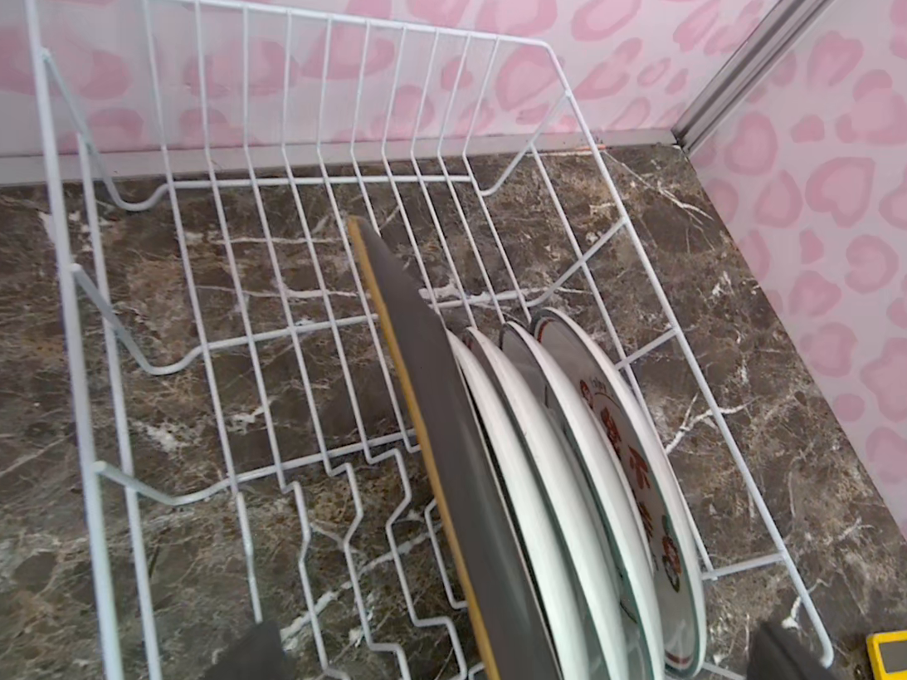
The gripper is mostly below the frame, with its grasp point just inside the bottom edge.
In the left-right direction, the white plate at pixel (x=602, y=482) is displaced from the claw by 3.7 centimeters to the right.
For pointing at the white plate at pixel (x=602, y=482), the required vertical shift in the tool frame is down.
